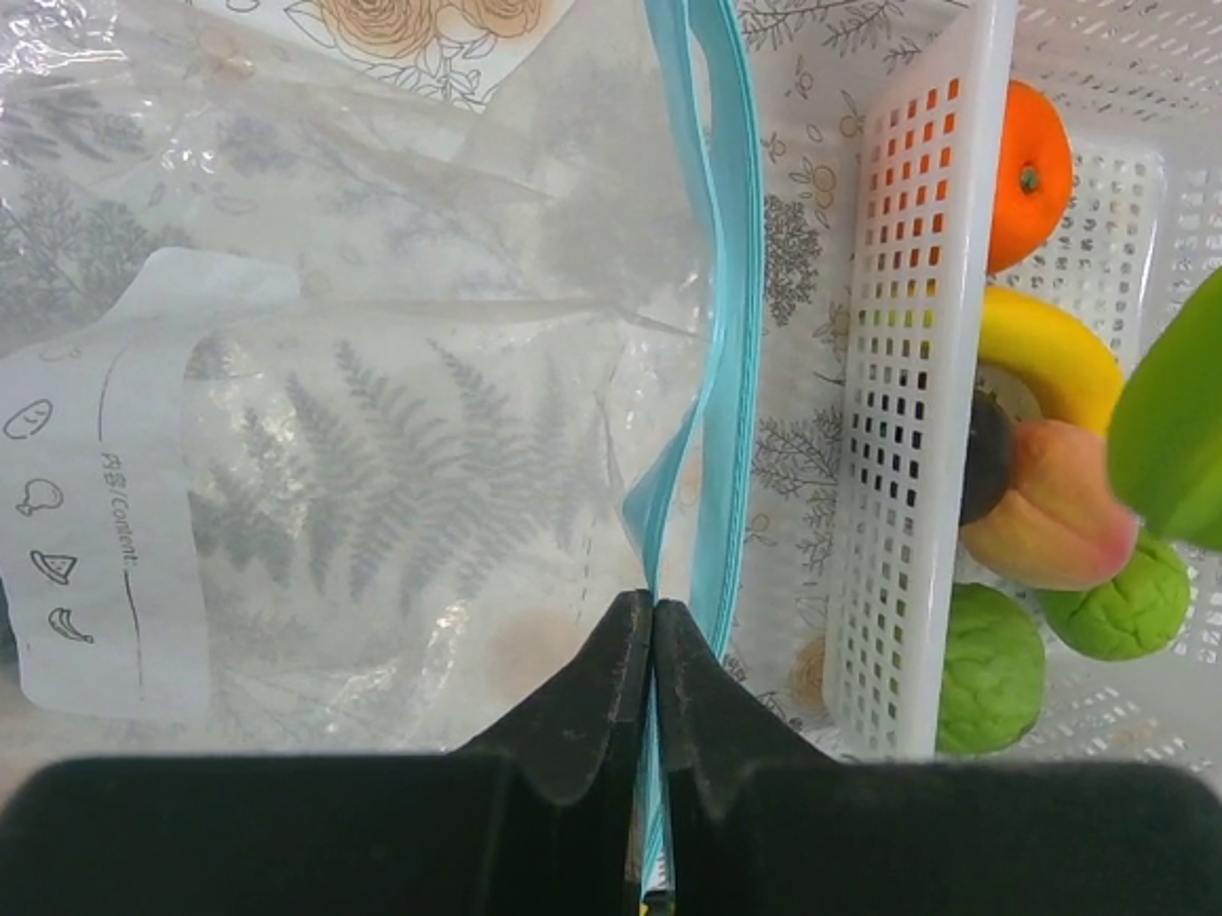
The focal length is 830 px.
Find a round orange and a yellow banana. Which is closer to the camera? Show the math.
Round orange: pixel (1035, 188), depth ≈ 30.8 cm
Yellow banana: pixel (1035, 338), depth ≈ 34.7 cm
Depths: 30.8 < 34.7
Closer: round orange
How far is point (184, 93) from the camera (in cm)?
24.1
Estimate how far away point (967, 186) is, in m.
0.243
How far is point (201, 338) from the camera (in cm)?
25.7
